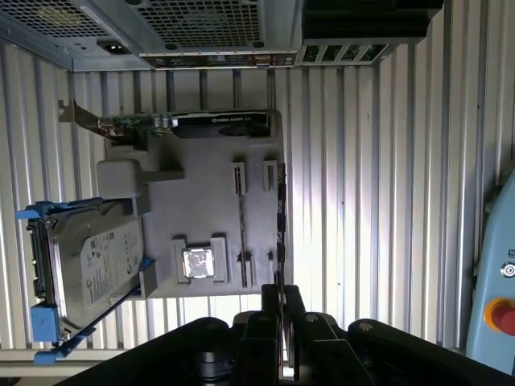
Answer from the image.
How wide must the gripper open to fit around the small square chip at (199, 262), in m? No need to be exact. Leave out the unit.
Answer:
0.04
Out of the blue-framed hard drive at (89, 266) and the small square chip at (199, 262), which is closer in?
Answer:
blue-framed hard drive
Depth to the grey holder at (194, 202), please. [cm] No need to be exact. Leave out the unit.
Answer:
37
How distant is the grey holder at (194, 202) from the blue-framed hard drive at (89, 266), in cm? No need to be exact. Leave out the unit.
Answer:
13
